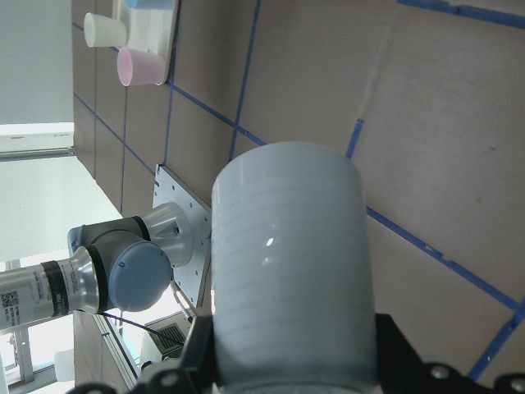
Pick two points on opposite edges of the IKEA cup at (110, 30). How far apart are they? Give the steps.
Physical span ≈ 10.1 cm
Endpoints: (84, 30), (126, 30)
Apparent span = 126 - 84 = 42 px
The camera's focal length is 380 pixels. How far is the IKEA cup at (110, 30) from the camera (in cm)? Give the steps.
Depth = focal length · physical span / apparent span = 380 · 10.1 / 42 = 91.4 cm
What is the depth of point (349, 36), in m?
0.470
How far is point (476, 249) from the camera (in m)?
0.396
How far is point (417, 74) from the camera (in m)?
0.414
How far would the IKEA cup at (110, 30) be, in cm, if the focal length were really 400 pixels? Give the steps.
Depth = focal length · physical span / apparent span = 400 · 10.1 / 42 = 96.2 cm
